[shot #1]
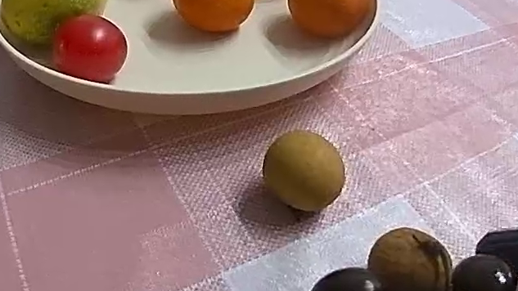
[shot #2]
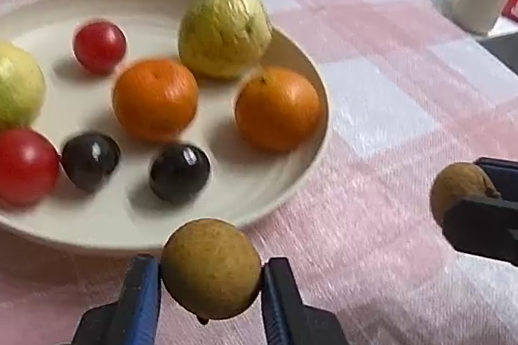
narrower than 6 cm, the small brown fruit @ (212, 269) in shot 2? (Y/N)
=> Y.
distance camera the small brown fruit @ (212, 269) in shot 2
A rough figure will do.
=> Somewhere near 11 cm.
